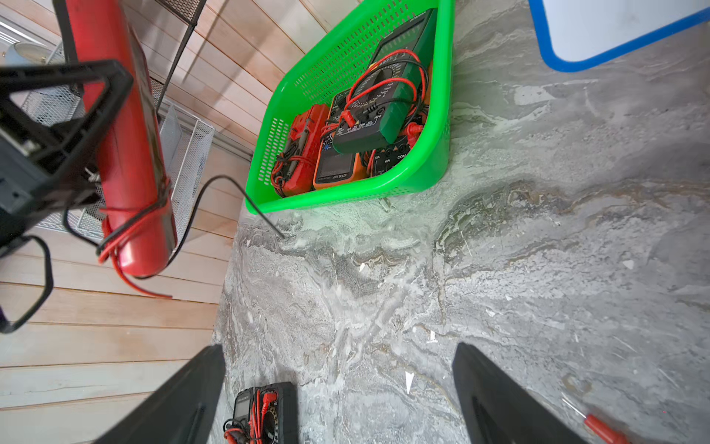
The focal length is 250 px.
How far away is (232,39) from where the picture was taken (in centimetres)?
51.4

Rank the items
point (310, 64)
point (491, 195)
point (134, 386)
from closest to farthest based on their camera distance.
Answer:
1. point (491, 195)
2. point (310, 64)
3. point (134, 386)

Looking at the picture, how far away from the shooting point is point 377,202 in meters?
0.360

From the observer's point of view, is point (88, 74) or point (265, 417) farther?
point (265, 417)

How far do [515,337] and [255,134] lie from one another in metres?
0.759

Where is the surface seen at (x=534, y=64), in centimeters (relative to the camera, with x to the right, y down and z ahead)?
(20.1, -14.9, 25.6)

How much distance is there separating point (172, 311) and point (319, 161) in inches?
22.10

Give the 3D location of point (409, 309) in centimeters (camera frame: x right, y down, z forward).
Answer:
(7.9, 9.6, 28.0)

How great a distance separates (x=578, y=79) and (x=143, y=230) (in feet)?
1.281

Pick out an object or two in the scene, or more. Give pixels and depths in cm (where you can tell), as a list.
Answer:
- basket [446,96]: 20.8 cm
- black probe [264,220]

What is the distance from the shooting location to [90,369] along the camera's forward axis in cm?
52.7

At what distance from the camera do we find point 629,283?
17.2 cm

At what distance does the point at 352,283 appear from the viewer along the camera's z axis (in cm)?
35.1

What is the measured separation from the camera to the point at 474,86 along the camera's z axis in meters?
0.298

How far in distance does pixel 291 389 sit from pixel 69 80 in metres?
0.388

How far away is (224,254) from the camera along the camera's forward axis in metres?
0.742

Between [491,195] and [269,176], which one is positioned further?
[269,176]

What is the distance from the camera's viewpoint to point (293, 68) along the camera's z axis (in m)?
0.470
